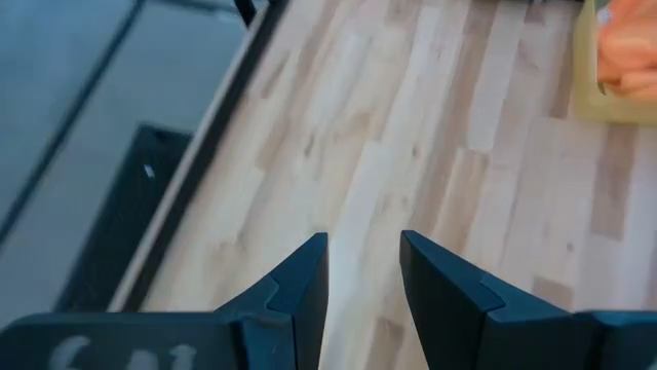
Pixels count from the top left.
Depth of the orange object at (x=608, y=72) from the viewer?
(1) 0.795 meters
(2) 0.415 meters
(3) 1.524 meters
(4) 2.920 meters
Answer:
2
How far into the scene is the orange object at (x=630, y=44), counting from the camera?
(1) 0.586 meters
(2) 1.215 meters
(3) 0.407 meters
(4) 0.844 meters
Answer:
3
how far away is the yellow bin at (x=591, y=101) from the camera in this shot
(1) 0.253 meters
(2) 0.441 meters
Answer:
2
